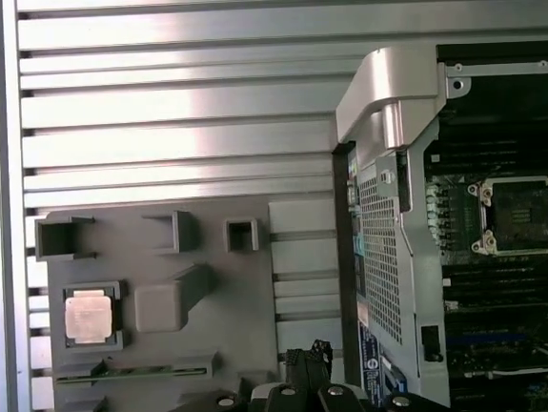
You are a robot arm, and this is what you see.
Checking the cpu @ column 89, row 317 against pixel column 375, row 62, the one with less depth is pixel column 375, row 62.
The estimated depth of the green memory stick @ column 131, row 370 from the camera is 355 mm.
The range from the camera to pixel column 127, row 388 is 361 mm.
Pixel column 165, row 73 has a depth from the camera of 387 mm.
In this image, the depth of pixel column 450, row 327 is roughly 351 mm.
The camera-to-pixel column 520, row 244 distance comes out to 355 mm.
